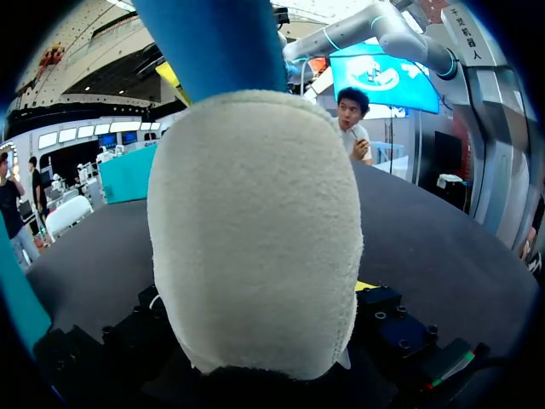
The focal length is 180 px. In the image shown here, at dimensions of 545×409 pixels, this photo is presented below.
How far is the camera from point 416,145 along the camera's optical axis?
1.249 meters

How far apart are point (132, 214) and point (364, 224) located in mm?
445

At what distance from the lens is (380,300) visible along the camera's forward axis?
0.208ft

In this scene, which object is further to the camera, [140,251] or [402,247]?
[140,251]

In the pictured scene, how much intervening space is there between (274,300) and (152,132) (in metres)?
7.582

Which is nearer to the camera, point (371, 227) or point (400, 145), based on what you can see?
point (371, 227)

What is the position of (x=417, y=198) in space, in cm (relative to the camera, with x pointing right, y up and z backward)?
(31.5, 2.3, -29.3)

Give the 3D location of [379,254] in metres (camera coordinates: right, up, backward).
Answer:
(0.114, -0.048, -0.161)

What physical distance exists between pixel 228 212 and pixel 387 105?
177.7 cm

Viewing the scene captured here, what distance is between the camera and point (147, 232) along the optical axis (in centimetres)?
23.8

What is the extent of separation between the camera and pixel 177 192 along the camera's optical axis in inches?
1.50

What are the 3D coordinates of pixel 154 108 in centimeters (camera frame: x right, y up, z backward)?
(-468.7, 402.2, -530.6)

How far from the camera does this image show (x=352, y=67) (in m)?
1.144

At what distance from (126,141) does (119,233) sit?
685.4 cm

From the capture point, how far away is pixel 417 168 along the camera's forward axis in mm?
1307

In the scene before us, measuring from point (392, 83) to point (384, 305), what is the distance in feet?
5.902

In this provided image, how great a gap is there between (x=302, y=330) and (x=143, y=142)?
6.620 metres

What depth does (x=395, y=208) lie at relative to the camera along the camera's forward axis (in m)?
0.258

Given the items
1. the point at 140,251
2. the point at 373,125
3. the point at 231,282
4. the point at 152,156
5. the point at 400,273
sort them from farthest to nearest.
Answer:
the point at 373,125 → the point at 152,156 → the point at 140,251 → the point at 400,273 → the point at 231,282

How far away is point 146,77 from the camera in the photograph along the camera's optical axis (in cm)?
420.5

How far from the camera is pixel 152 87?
4648mm

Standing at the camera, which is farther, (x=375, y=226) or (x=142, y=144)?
(x=142, y=144)

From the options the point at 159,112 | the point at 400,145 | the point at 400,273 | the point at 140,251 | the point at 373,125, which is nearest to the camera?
the point at 400,273
